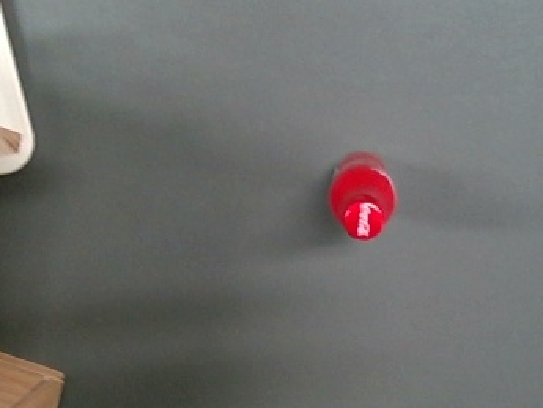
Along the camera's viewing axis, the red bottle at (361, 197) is 0.41m out.
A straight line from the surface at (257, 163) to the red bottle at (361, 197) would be 0.20m long.
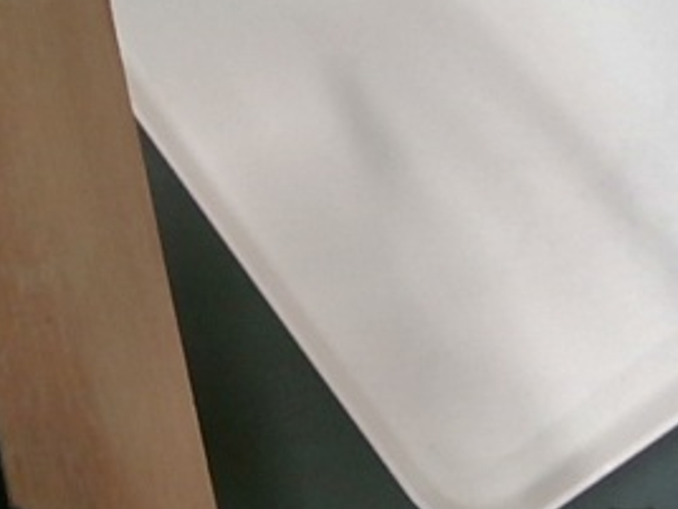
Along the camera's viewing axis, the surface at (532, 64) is 0.35m out.
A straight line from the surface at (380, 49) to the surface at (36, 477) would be 0.24m long.
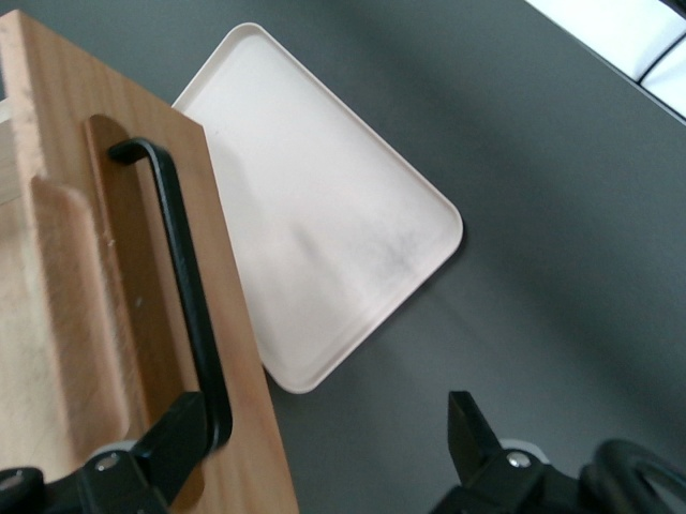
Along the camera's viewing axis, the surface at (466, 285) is 0.41m out.
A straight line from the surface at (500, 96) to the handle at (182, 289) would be 0.37m long.
